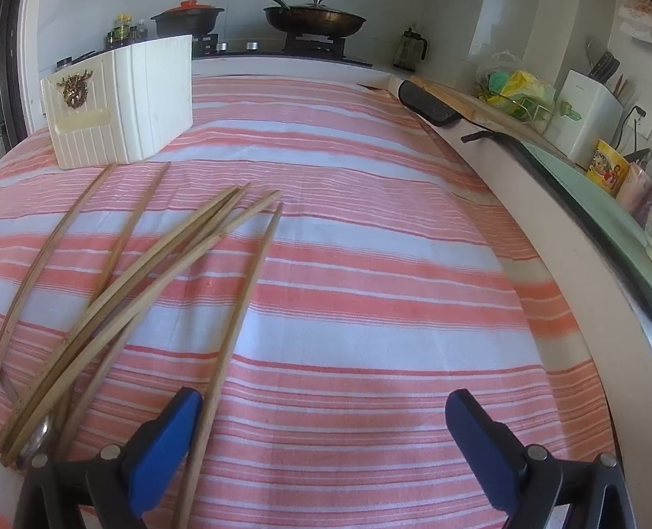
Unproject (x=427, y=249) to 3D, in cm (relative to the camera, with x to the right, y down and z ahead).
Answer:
(7.0, -1.2, 19.5)

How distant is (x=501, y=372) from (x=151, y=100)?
1.146 ft

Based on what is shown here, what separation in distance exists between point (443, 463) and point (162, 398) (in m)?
0.123

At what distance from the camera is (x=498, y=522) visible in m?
0.073

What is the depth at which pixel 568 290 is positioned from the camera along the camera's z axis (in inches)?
6.60

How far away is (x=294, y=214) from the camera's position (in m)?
0.198

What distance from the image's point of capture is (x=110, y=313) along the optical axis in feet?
0.399

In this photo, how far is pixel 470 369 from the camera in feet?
0.430

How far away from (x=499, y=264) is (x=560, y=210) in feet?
0.243

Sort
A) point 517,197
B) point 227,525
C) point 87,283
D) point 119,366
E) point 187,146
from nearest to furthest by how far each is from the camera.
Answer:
point 227,525, point 119,366, point 87,283, point 517,197, point 187,146

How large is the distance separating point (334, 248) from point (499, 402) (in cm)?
12.9

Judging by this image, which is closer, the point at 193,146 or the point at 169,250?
the point at 169,250

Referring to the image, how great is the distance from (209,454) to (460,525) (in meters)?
0.107

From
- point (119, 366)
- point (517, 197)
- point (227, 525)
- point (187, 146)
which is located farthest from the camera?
point (187, 146)

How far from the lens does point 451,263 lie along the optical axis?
0.617 feet

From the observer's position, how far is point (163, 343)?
0.118 meters

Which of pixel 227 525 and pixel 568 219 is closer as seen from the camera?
pixel 227 525

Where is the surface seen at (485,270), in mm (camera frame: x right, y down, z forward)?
(114, 1, 190)

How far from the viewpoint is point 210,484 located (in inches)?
3.03

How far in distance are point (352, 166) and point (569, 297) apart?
21.8cm

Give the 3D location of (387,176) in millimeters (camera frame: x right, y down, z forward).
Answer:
(56, -83, 262)

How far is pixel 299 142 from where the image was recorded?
28.9 centimetres

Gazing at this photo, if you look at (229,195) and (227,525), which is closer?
(227,525)
